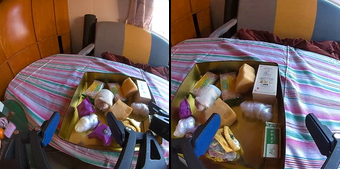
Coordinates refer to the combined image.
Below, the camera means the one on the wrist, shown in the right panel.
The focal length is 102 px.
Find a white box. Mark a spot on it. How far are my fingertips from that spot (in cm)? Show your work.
Where the fingertips would meet: at (263, 111), depth ≈ 12.9 cm
White box: at (265, 83), depth ≈ 23.0 cm
Forward = object depth - fingertip depth = 23.0 - 12.9 = 10.1 cm
Right of the fingertips ≈ 0.6 cm
Down from the fingertips ≈ -3.7 cm
Straight-line distance = √(forward² + right² + down²) = √(10.1² + 0.6² + (-3.7)²) = 10.8 cm
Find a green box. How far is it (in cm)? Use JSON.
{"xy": [271, 139], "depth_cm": 16.1}
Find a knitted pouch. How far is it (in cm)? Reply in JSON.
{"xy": [228, 139], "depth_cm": 14.7}
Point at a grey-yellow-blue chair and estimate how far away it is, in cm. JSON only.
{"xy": [293, 16], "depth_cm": 74.7}
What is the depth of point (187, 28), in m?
0.712
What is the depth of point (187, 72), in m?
0.322
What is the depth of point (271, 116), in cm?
19.8
